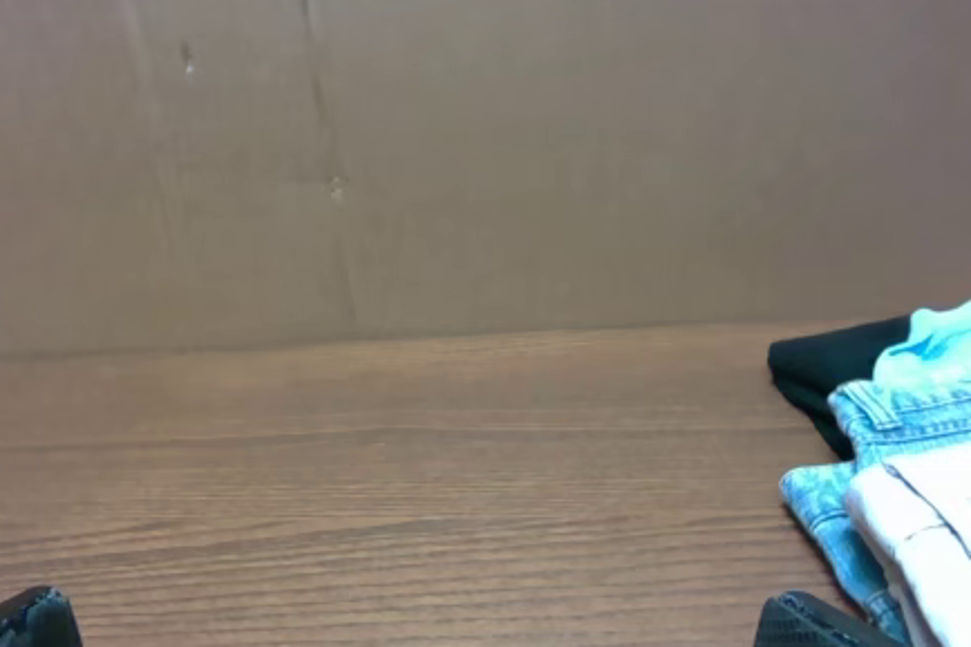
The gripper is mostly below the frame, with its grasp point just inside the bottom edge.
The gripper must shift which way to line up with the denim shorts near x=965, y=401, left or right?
Right
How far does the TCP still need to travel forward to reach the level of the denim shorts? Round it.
~10 inches
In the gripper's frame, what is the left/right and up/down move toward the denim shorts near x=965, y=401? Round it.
11 inches to the right, then 4 inches down
